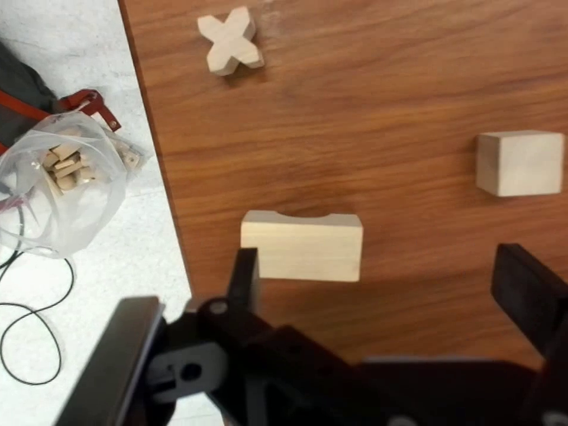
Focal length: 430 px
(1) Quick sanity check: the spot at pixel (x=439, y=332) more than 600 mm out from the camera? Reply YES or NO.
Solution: NO.
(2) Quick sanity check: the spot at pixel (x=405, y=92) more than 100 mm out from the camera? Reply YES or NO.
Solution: YES.
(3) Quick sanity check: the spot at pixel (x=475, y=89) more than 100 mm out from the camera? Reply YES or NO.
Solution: YES.
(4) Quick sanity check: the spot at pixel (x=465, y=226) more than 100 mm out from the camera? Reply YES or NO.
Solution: YES.
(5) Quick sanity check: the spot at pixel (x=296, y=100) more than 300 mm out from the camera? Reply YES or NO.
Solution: NO.
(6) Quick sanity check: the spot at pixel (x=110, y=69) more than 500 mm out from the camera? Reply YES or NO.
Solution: YES.
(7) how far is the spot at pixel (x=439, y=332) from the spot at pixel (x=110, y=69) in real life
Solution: Roughly 930 mm.
